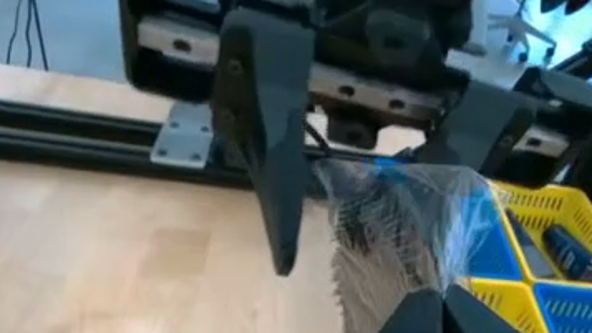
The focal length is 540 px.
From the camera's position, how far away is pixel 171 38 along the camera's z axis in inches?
7.89

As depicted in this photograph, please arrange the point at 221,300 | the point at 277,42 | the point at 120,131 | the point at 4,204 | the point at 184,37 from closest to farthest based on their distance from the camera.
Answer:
1. the point at 277,42
2. the point at 184,37
3. the point at 221,300
4. the point at 4,204
5. the point at 120,131

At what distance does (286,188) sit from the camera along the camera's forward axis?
0.535 feet

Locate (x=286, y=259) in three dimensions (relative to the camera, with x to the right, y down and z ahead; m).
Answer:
(-0.002, 0.027, 0.155)

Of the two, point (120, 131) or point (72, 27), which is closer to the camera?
point (120, 131)

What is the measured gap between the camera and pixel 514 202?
53.5 cm

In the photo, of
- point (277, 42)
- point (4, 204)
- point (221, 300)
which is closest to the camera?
point (277, 42)

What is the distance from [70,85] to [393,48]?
1.793 feet

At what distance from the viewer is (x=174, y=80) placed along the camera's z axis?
0.725 feet

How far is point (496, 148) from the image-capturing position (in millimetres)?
194

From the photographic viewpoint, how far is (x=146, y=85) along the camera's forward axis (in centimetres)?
22.0

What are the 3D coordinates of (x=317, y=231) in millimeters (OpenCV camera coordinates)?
(21, 61, 508)

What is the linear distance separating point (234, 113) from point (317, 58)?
3.6 centimetres

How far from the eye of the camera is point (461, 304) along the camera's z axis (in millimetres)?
89

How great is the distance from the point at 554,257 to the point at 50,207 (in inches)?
18.29

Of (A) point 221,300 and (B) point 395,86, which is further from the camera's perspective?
(A) point 221,300

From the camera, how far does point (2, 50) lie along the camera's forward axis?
2503mm

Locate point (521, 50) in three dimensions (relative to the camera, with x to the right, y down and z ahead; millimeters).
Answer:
(1484, -773, 3414)

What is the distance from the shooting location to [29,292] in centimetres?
41.0

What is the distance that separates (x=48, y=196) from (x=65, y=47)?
233.6 centimetres

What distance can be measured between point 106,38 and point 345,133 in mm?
2742

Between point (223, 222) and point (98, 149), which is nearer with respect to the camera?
point (223, 222)

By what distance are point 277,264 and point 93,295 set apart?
0.982ft
